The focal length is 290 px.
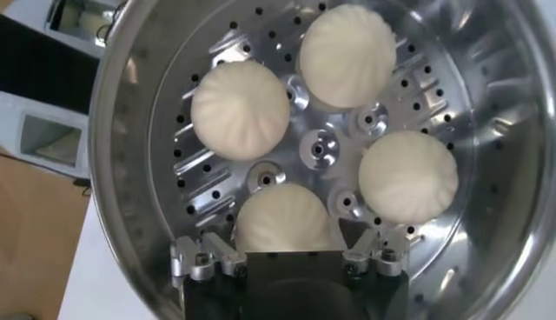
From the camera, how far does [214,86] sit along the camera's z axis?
0.194 m

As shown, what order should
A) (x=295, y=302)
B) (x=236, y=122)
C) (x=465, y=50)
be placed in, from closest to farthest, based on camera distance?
(x=295, y=302) → (x=236, y=122) → (x=465, y=50)

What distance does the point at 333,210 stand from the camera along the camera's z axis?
0.793ft

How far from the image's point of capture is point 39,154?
889 millimetres

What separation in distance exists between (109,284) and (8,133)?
31.13 inches

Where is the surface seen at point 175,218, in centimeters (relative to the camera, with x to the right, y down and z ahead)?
(-8.6, 4.4, 23.5)

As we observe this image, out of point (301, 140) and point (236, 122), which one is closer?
point (236, 122)

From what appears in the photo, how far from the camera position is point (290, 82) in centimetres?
24.0

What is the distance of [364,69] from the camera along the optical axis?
0.191 meters

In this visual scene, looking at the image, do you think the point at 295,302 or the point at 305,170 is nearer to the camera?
the point at 295,302

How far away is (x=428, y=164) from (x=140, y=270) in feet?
0.664

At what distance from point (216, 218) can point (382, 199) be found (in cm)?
13.3

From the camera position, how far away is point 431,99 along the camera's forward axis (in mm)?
238

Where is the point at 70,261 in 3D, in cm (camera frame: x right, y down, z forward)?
(-81.9, 37.6, 110.7)

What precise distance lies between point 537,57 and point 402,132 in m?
0.096

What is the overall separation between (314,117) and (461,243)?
0.160 metres

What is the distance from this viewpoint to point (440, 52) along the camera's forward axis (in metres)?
0.233

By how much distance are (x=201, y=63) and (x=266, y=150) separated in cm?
9.6

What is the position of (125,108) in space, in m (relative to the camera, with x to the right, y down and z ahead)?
(-0.101, -0.037, 0.186)

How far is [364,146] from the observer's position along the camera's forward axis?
0.785ft

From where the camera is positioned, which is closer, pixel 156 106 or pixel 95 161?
pixel 95 161

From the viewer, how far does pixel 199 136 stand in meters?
0.207

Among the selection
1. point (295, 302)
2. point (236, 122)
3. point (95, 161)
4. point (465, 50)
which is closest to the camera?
point (295, 302)
